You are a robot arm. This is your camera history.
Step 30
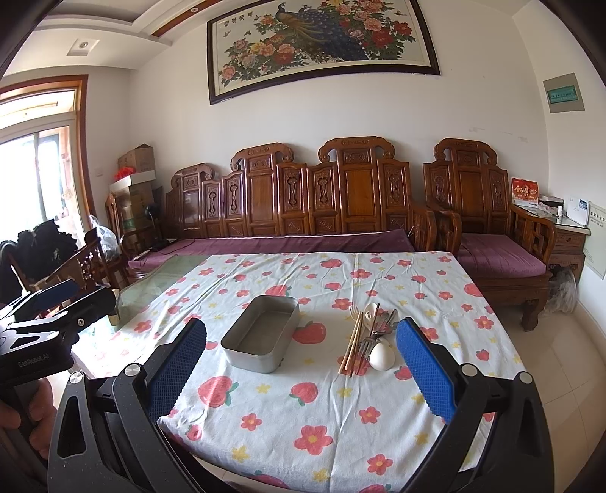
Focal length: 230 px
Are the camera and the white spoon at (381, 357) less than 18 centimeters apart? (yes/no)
No
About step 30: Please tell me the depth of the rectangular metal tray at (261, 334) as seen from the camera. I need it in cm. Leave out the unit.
53.6
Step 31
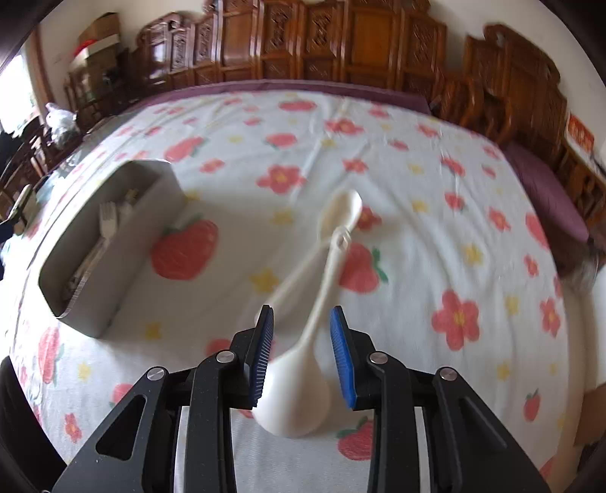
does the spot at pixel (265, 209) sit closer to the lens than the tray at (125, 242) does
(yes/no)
No
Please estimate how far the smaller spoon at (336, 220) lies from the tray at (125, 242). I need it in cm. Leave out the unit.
20.7
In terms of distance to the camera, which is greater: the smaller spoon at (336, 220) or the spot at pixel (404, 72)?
spot at pixel (404, 72)
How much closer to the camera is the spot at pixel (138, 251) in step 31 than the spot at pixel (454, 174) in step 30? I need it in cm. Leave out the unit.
105.2
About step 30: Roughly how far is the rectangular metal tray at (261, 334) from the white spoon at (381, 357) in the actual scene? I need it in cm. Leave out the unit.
28.5
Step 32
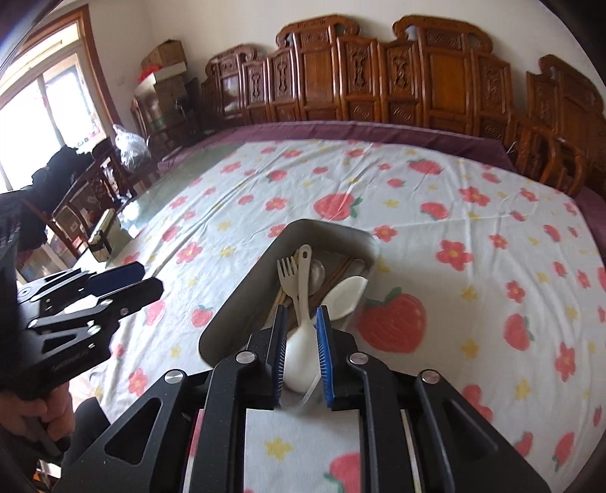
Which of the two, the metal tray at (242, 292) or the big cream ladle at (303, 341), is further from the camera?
metal tray
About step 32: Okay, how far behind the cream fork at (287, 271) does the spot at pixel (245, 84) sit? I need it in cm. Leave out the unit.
97.5
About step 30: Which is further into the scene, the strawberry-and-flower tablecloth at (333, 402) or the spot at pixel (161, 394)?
strawberry-and-flower tablecloth at (333, 402)
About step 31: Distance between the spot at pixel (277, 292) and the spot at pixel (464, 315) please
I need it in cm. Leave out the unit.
16.9
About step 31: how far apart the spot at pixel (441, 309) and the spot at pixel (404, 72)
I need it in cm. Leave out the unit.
111.0
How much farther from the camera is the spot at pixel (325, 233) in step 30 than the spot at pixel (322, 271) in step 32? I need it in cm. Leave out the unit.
130.0
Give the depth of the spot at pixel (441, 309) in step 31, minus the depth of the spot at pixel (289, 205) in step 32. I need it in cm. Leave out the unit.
-24.7
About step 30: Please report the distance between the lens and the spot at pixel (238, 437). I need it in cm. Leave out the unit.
28.3
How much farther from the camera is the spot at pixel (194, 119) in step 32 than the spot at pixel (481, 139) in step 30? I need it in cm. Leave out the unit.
35.0
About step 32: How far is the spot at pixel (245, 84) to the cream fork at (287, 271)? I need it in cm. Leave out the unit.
158.8
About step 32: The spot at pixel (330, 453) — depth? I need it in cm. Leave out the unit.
15.5
